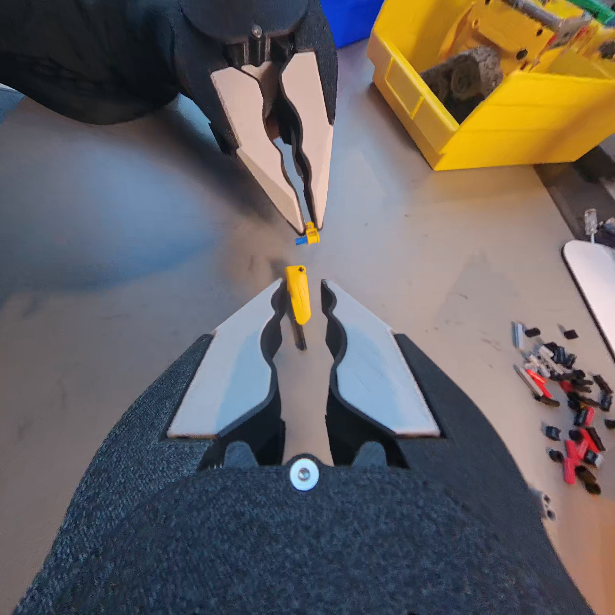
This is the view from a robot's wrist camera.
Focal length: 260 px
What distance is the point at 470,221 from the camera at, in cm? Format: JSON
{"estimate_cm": 28}
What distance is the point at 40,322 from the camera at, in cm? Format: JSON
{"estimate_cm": 16}
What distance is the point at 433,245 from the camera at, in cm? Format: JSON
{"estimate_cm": 25}
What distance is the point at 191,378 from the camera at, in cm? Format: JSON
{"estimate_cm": 8}
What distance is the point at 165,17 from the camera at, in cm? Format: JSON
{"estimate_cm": 19}
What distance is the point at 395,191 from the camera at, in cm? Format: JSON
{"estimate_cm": 28}
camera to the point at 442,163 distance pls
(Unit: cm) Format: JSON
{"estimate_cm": 29}
